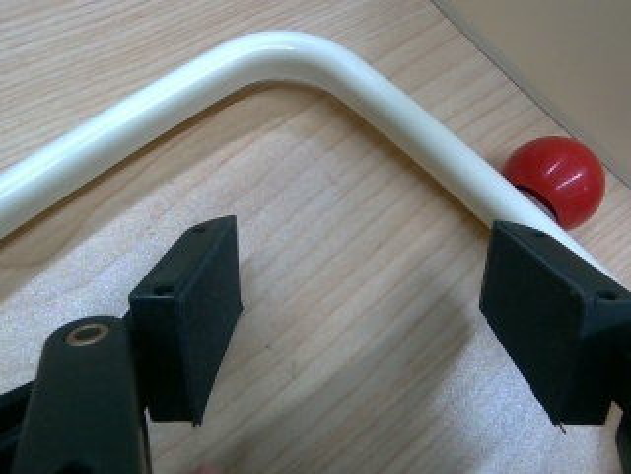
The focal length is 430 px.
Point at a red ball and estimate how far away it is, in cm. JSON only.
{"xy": [555, 170], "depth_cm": 10.5}
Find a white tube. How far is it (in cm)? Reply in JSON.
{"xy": [273, 54], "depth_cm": 11.3}
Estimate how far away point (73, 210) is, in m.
0.110
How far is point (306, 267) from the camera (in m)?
0.111
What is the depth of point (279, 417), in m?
0.098
